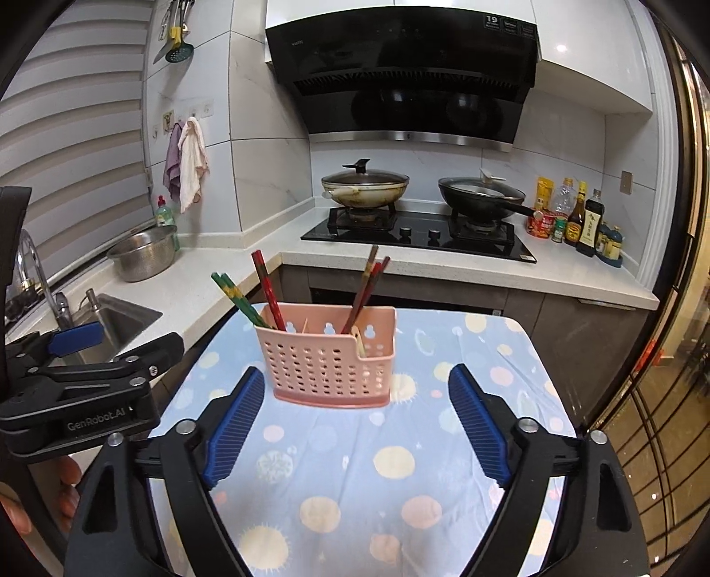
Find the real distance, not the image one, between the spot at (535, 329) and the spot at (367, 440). 0.653 m
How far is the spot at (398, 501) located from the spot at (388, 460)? 0.062 m
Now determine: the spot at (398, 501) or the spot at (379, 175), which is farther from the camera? the spot at (379, 175)
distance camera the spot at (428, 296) 0.754 m
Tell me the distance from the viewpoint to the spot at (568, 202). 0.874 m
